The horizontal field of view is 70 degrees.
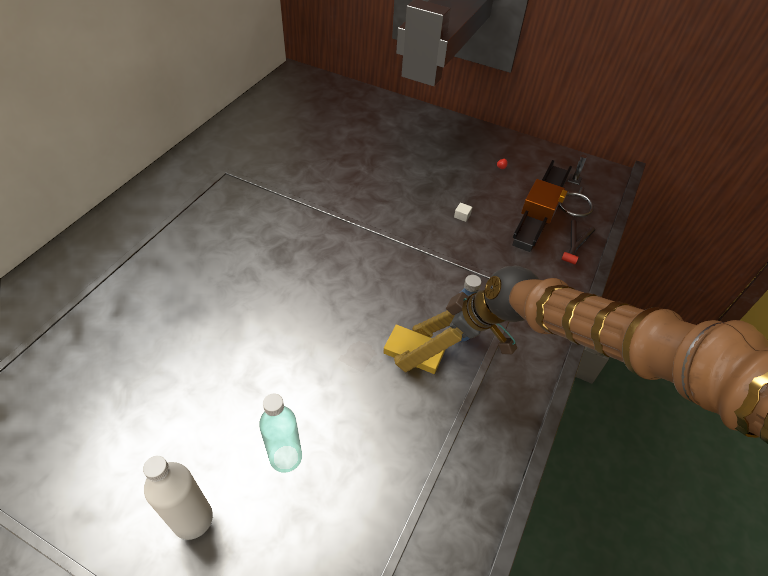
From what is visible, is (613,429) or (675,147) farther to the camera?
(613,429)

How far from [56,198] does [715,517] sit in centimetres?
220.1

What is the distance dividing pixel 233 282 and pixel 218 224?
0.682 feet

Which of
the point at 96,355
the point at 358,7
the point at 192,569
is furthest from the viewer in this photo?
the point at 358,7

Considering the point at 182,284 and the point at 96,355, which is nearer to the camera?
the point at 96,355

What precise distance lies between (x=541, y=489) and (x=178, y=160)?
1.578 m

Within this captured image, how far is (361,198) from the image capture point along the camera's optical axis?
4.952 ft

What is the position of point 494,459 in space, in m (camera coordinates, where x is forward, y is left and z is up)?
(1.048, -0.212, -0.329)

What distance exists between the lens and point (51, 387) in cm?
110.4

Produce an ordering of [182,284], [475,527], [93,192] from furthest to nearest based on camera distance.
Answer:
1. [93,192]
2. [182,284]
3. [475,527]

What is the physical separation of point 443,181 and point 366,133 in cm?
31.5

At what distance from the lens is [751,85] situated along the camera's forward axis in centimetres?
144.9

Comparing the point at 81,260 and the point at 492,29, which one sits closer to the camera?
the point at 81,260

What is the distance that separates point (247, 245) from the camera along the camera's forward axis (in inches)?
54.23

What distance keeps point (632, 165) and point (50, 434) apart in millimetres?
1736

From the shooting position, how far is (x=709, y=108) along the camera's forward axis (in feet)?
5.036

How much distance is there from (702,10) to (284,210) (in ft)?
3.894

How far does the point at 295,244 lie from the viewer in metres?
1.387

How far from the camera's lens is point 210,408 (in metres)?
1.090

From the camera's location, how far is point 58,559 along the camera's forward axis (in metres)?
0.901

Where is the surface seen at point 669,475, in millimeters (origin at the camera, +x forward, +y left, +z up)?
(1924, -1005, -660)

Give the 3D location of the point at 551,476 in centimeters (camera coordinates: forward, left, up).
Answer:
(190.3, -58.3, -65.6)

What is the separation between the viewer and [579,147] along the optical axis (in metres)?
1.797
